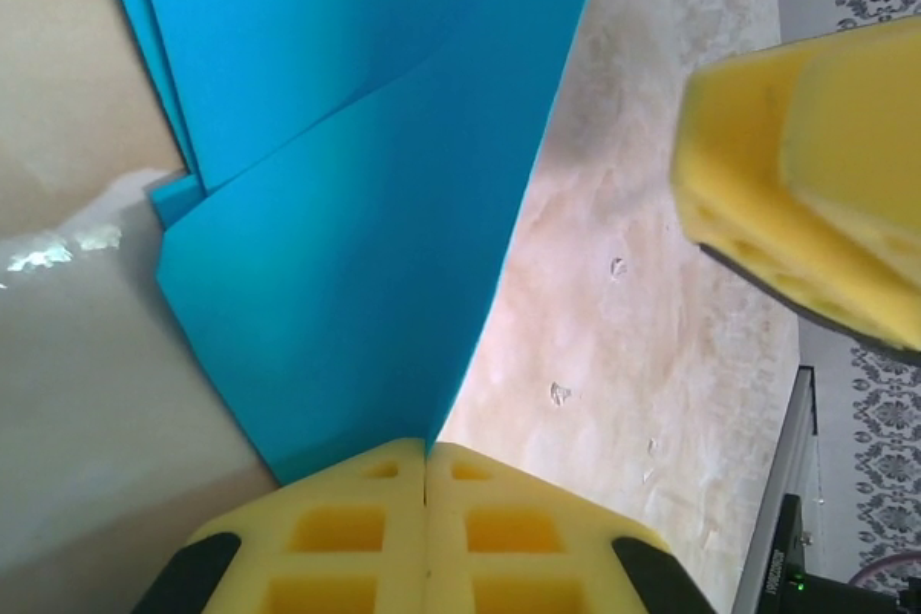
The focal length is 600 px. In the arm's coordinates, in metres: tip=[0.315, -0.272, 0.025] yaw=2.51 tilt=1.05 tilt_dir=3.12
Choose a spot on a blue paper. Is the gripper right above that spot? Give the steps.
Blue paper: at (328, 284)
Where the gripper would land: (375, 460)
Error right in the image ~ -0.015 m
Error up in the image ~ 0.030 m
Image right, in the arm's axes = (cos(yaw), sin(yaw)) = (cos(2.51), sin(2.51)) = (-0.807, 0.590)
Image up, in the arm's axes = (-sin(yaw), cos(yaw)) = (-0.590, -0.807)
Move = error right * image right + error up * image up = -0.015 * (-0.807, 0.590) + 0.030 * (-0.590, -0.807) = (-0.006, -0.033) m
New position = tip + move = (0.315, -0.272) + (-0.006, -0.033) = (0.309, -0.305) m
Length of the move = sqrt((-0.006)**2 + (-0.033)**2) = 0.034 m
Lined up (within 0.02 m)? 0.034 >= 0.02, so no
